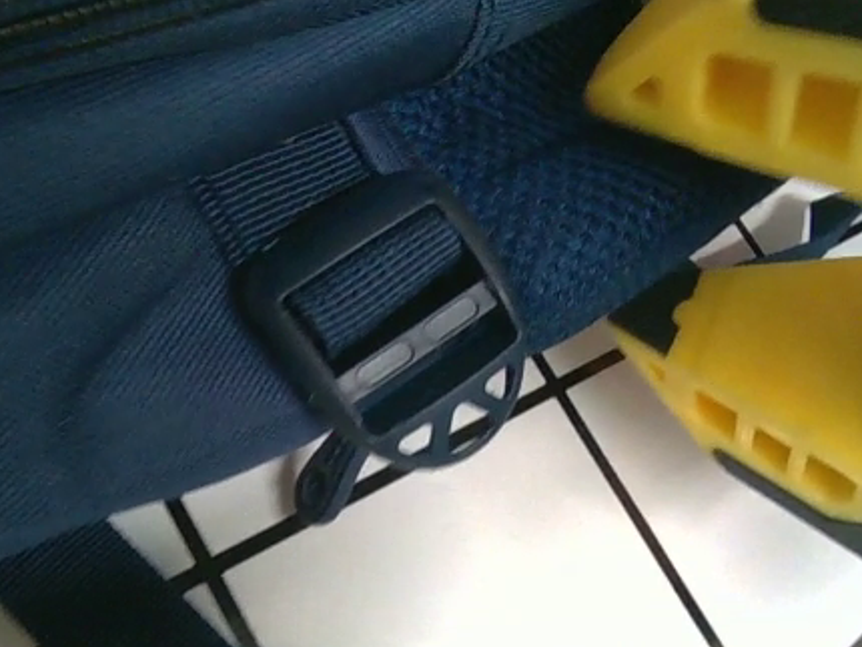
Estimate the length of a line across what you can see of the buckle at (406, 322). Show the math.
Actual size: about 3.3 cm
Edges: (285, 376), (502, 281)
Size in the image = sqrt((502 - 285)^2 + (376 - 281)^2) = 237 px
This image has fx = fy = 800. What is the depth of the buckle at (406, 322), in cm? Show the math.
Depth = focal length * actual size / size in the image = 800 * 3.3 / 237 = 11.1 cm
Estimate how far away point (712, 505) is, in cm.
21.0
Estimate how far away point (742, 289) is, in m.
0.16
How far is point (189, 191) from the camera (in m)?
0.10
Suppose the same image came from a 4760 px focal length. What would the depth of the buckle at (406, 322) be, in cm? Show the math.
Depth = focal length * actual size / size in the image = 4760 * 3.3 / 237 = 66.3 cm
